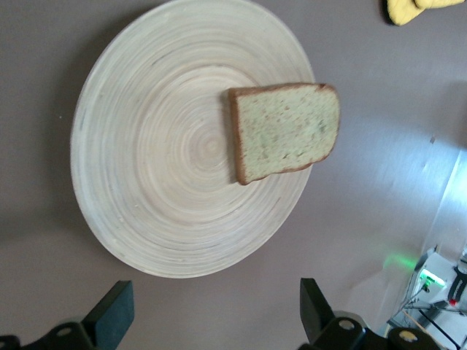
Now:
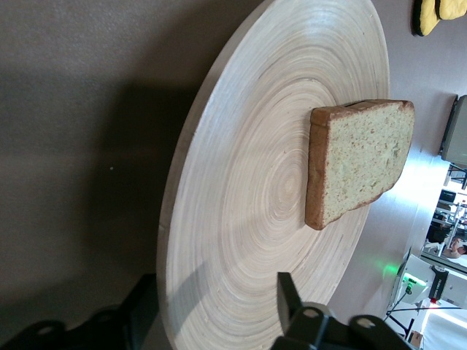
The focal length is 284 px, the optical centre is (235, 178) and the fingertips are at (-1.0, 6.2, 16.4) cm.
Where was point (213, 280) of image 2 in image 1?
[130, 197]
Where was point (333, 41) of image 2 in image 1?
[232, 37]
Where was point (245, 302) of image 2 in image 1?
[167, 224]
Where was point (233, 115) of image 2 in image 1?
[127, 87]
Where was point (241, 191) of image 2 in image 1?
[157, 142]
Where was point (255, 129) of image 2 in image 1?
[163, 99]
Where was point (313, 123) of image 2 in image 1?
[229, 99]
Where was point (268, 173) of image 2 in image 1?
[185, 133]
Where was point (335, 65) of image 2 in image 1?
[243, 55]
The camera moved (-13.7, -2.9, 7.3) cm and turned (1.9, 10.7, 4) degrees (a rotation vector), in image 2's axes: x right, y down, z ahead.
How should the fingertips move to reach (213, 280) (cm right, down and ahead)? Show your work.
In image 1: (130, 197)
Lens distortion: small
With the camera's turn undone = (130, 197) rotated by (-1.9, -10.7, -4) degrees = (66, 219)
Shift in x = 66 - 213 = -147 px
Pixels from centre = 66 - 235 = -169 px
Depth = (focal length * move right - pixels from centre * move ahead) / shift = (284 * (-13.7) - (-169) * 7.3) / (-147) = (-3890.8 - (-1233.7)) / (-147) = -2657.1 / (-147) = 18.1 cm
Right of the camera = (x - centre x) * depth / focal length = (213 - 235) * 18.1 / 284 = -1.4 cm
Down from the camera = (y - centre y) * depth / focal length = (280 - 178) * 18.1 / 284 = 6.5 cm
From the fingertips = (right, down, depth) - fingertips = (-1.4, 6.5, 18.1) - (-1.0, 6.2, 16.4) = (-0.4, 0.3, 1.7) cm
Would the fingertips close on that exact spot? no
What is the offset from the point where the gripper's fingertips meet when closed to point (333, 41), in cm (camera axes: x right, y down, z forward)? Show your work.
In image 1: (232, 37)
Lens distortion: small
With the camera's turn undone = (232, 37) rotated by (-1.9, -10.7, -4) degrees = (169, 48)
Shift in x = 169 - 333 = -164 px
Pixels from centre = 169 - 235 = -66 px
Depth = (focal length * move right - pixels from centre * move ahead) / shift = (284 * (-13.7) - (-66) * 7.3) / (-164) = (-3890.8 - (-481.8)) / (-164) = -3409 / (-164) = 20.8 cm
Right of the camera ~ 7.2 cm
Down from the camera ~ -10.2 cm
From the fingertips = (right, down, depth) - fingertips = (7.2, -10.2, 20.8) - (-1.0, 6.2, 16.4) = (8.2, -16.4, 4.4) cm
Would the fingertips close on that exact spot? no
